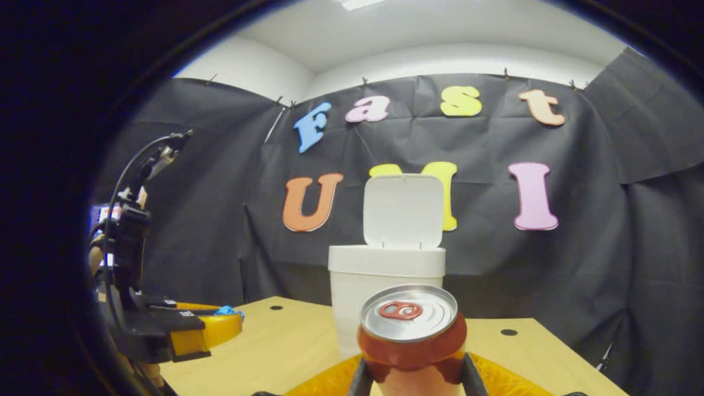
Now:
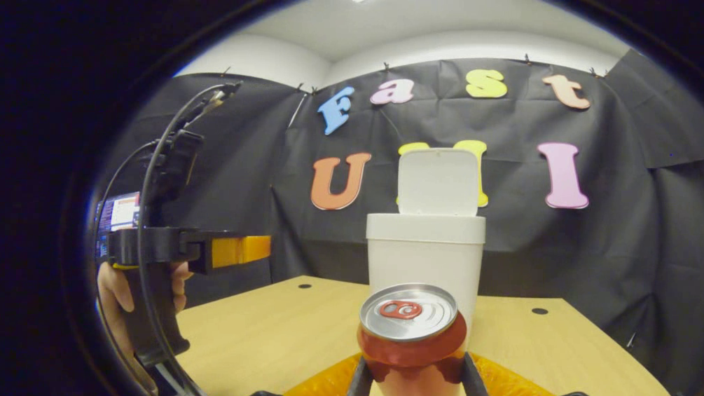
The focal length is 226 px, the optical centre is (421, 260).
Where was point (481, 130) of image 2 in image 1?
[452, 151]
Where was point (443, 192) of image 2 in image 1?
[408, 219]
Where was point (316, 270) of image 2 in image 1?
[288, 291]
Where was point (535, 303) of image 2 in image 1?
[504, 324]
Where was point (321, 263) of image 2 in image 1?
[292, 284]
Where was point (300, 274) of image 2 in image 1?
[272, 295]
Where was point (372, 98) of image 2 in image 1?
[347, 115]
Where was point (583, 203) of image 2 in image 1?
[553, 224]
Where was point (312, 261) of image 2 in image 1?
[284, 283]
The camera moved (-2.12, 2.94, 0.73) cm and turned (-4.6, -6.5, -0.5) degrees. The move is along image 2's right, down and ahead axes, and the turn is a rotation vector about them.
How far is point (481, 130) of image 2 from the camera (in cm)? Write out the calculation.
In image 1: (452, 151)
Lens distortion: too large to triangulate
Depth: about 71.8 cm
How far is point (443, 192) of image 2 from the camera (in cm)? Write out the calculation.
In image 1: (408, 219)
Lens distortion: too large to triangulate
Depth: about 49.2 cm
